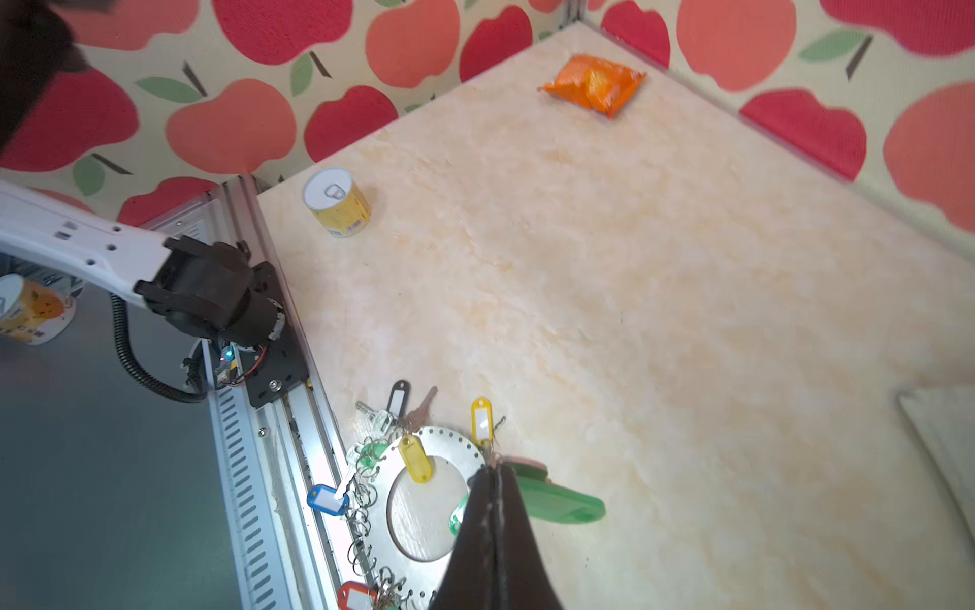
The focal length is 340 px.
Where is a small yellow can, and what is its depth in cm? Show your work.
Pixel: (333, 195)
Edge pixels: (316, 216), (358, 189)
Apparent size = √((358 - 316)² + (216 - 189)²) = 50 px
True size ≈ 6.8 cm
Depth = focal length × true size / apparent size = 340 × 6.8 / 50 = 46.2 cm
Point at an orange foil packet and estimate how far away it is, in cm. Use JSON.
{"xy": [597, 83], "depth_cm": 54.1}
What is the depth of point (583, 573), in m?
0.310
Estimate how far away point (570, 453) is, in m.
0.355
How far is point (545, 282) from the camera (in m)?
0.446
